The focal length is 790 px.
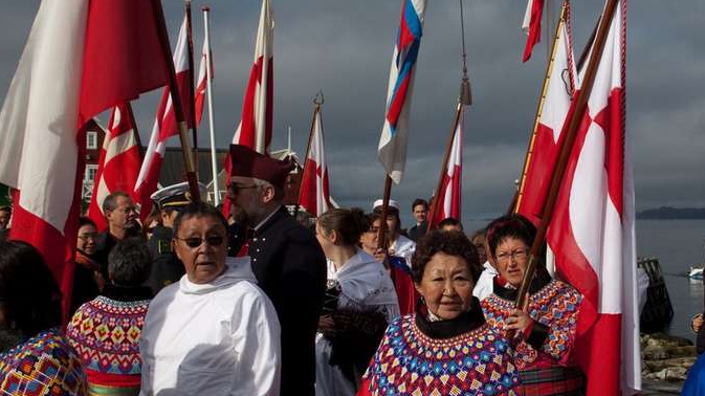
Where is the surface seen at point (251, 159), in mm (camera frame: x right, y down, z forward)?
(-634, -241, 5014)

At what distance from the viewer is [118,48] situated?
4401 mm

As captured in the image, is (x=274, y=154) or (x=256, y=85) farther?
(x=274, y=154)

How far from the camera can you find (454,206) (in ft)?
35.0

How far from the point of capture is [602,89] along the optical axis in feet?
15.4

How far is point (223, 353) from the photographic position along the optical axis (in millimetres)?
3620

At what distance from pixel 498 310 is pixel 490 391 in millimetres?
1268

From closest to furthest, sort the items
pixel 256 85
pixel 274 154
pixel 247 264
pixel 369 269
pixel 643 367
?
1. pixel 247 264
2. pixel 369 269
3. pixel 256 85
4. pixel 643 367
5. pixel 274 154

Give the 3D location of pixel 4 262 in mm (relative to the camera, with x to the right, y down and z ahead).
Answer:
(-1285, 238, 2952)

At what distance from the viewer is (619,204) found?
4545mm

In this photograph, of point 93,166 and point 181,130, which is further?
point 93,166

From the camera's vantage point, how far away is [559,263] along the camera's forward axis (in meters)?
4.60

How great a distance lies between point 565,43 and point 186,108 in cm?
484

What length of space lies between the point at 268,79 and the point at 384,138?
190 centimetres

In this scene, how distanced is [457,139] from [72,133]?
710 cm

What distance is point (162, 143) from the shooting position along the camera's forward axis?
9370mm

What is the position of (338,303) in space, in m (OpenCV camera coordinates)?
(-0.10, 0.80, 6.01)

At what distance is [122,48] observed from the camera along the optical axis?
14.5 feet

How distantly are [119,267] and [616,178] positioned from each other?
298cm

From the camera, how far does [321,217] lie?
648cm

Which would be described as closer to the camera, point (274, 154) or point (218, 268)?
point (218, 268)

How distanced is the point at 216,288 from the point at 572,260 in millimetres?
2081

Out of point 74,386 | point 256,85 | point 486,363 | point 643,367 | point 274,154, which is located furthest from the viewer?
point 274,154
